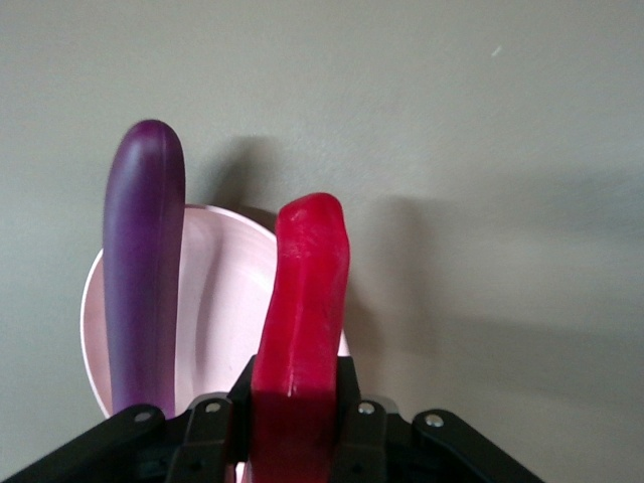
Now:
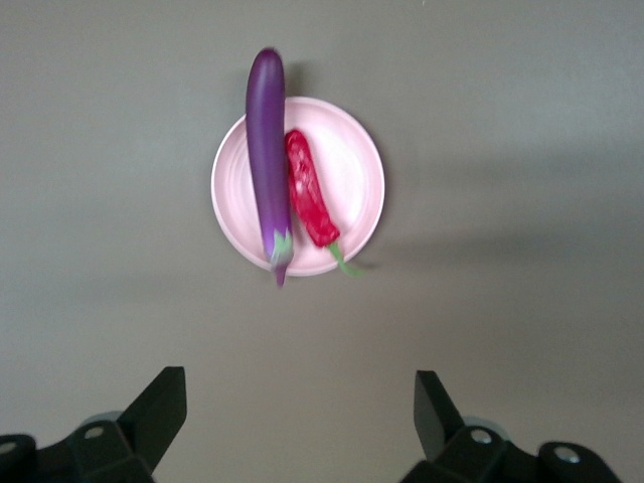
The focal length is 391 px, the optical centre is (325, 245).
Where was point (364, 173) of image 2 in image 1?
hidden
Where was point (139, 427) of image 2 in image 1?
on the gripper
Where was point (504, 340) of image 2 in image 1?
out of view
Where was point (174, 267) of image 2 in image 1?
[50, 398]
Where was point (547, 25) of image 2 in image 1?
out of view
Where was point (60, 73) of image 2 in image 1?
out of view
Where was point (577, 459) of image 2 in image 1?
on the gripper
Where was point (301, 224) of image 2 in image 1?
hidden
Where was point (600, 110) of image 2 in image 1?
out of view
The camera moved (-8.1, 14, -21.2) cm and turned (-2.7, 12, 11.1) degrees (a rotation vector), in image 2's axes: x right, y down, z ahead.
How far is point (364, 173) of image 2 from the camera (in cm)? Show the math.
Match in image 1: hidden, so can't triangulate
Depth ≈ 44.4 cm
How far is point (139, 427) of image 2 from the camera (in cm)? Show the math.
Match in image 1: it moves with the camera, so can't triangulate
Depth ≈ 11.5 cm
